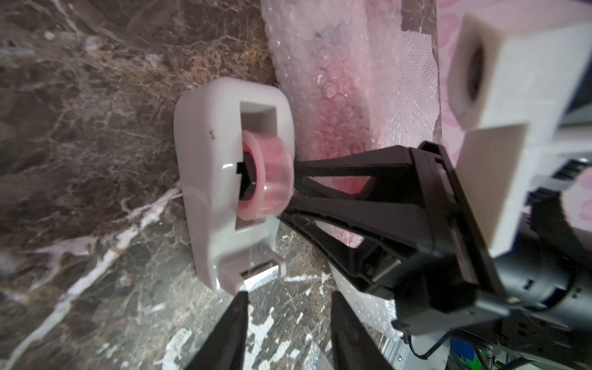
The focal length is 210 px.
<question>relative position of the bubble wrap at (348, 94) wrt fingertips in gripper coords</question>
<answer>4.6 cm right, 7.4 cm up and 11.2 cm forward</answer>
